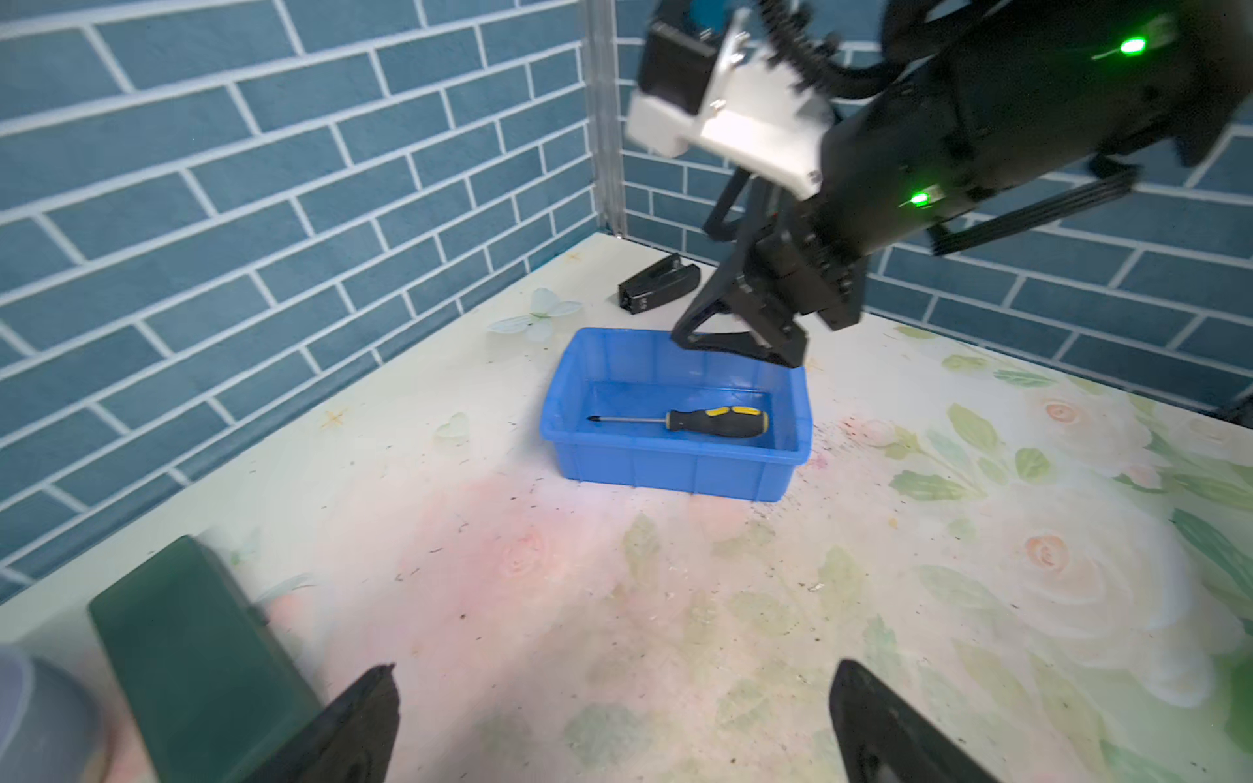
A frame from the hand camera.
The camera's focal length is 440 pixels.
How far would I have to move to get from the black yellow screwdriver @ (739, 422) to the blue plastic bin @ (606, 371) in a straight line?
14.1 centimeters
